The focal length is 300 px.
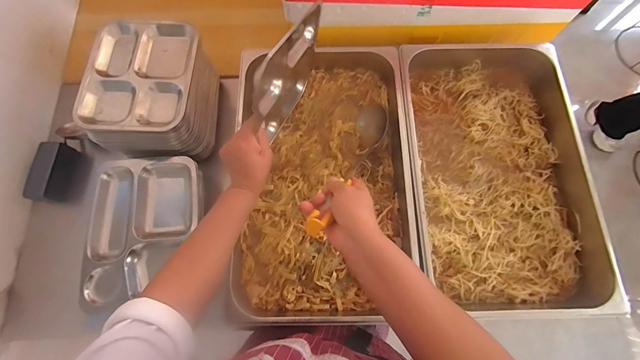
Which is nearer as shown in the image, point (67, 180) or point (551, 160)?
point (551, 160)

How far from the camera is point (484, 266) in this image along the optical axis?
0.551 meters

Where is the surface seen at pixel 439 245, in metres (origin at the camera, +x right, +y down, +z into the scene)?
(0.218, 0.120, 0.553)

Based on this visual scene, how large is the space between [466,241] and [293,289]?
1.087 feet

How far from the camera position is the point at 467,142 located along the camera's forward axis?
0.627 metres

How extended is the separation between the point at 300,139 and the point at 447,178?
31.0cm

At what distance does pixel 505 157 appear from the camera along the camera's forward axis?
61.7cm

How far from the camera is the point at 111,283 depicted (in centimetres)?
53.2

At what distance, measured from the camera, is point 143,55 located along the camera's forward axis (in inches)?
23.95

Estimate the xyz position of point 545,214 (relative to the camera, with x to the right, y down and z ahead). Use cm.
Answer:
(42.9, 6.6, 57.5)

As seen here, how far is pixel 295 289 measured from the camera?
0.530 metres

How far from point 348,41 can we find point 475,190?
1.356 feet

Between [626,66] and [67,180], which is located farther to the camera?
[626,66]

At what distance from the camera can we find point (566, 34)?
177.2 cm

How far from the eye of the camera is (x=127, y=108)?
57.6cm

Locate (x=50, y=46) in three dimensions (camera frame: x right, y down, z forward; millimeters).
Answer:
(-701, -349, 786)

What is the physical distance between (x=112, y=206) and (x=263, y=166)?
0.352 m

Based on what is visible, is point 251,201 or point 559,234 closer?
point 251,201

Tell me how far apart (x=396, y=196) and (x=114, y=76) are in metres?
0.598

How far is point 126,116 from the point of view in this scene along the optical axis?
56.7 cm

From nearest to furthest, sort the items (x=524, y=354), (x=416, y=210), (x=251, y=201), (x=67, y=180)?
1. (x=251, y=201)
2. (x=416, y=210)
3. (x=67, y=180)
4. (x=524, y=354)

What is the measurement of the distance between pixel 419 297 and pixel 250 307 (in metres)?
0.332

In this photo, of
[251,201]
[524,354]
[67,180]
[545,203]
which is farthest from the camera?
[524,354]
